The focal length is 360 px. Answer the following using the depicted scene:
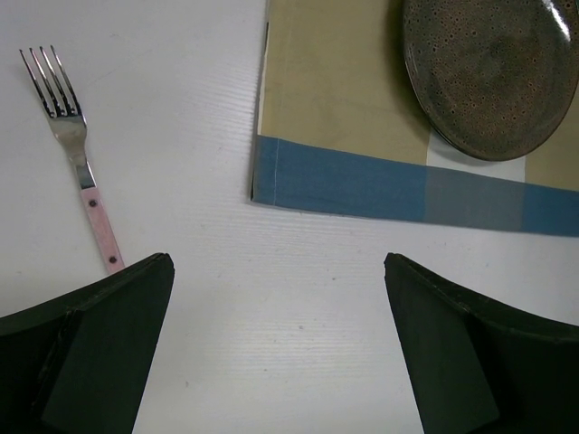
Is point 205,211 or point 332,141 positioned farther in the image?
point 332,141

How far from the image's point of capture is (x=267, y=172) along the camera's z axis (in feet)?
1.03

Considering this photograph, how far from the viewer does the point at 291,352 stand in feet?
1.11

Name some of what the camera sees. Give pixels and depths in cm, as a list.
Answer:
- fork (77,154): 26.8 cm

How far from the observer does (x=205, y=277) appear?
0.31 meters

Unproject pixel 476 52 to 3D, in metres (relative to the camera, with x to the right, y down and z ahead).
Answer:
(0.195, -0.179, 0.370)

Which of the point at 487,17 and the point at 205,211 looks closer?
the point at 205,211

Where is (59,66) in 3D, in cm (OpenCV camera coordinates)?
(-17.4, -11.6, 26.1)

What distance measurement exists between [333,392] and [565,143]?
0.40m

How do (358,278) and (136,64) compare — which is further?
(358,278)

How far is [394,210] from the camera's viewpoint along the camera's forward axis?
358 mm

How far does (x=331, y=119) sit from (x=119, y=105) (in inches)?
7.10

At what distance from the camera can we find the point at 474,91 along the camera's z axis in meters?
0.37

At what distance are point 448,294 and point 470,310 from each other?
0.01m

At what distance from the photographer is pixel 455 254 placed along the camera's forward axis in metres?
0.39

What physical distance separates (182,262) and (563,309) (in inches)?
18.79

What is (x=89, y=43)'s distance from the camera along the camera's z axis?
267mm

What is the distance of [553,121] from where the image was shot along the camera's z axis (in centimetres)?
39.6
